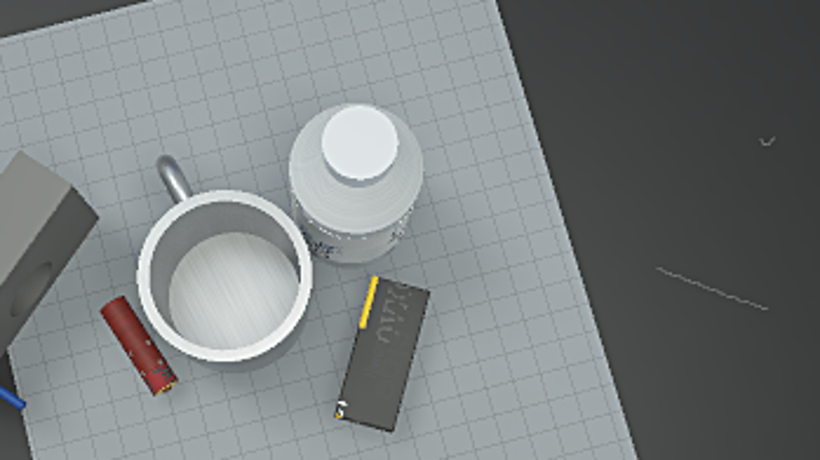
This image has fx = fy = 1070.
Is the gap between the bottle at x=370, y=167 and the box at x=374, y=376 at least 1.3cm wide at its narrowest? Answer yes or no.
no

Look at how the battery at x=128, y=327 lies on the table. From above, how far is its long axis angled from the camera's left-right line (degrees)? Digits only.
56

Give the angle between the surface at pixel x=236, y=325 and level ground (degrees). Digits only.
0

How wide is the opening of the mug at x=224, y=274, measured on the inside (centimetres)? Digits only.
6.6

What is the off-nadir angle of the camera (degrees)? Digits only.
14

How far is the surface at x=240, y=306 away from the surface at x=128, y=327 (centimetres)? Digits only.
5.6

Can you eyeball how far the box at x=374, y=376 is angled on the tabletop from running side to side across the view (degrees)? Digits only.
76

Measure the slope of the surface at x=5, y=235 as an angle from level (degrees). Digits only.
0

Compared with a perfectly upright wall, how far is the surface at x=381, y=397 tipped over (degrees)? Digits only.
90

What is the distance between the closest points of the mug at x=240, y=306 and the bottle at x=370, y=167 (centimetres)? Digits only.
0.5

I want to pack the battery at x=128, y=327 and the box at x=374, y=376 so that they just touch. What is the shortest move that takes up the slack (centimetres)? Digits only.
7.8

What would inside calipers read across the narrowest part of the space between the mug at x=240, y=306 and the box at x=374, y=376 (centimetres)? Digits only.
2.5

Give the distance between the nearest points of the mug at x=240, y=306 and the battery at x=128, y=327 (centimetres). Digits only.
0.8

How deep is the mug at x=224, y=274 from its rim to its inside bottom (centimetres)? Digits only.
6.1

